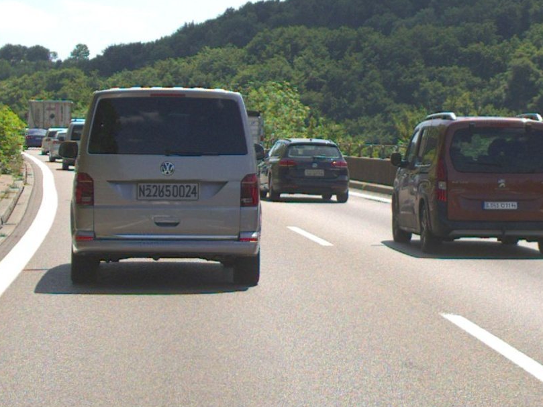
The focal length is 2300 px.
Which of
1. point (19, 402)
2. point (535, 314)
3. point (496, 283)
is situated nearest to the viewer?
point (19, 402)

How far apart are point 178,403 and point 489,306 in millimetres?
8226

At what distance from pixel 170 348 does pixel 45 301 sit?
13.3 feet

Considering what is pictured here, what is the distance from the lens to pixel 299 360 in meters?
15.5

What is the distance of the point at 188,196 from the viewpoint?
21.6m

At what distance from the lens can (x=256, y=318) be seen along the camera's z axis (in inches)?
744

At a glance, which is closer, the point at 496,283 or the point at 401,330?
the point at 401,330

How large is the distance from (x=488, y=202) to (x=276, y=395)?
15520 millimetres

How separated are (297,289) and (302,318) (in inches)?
139

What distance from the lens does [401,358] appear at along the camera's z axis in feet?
51.5

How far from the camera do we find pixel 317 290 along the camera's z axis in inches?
864

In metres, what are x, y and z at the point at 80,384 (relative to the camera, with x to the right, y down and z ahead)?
(-1.15, 1.08, 13.81)

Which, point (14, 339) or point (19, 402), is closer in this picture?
point (19, 402)

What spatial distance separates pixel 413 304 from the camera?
20664 mm

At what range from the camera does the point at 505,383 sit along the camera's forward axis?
1425 centimetres

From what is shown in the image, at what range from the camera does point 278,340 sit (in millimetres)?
16860

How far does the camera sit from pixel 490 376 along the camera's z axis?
14.6 meters

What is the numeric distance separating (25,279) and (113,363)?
822 cm

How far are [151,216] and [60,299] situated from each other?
4.65 feet

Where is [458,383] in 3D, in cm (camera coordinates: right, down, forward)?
(115, 109, 1412)

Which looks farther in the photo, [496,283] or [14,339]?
[496,283]

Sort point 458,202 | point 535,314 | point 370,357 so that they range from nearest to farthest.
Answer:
point 370,357
point 535,314
point 458,202

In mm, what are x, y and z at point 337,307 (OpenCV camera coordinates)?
(575, 907, 20190)
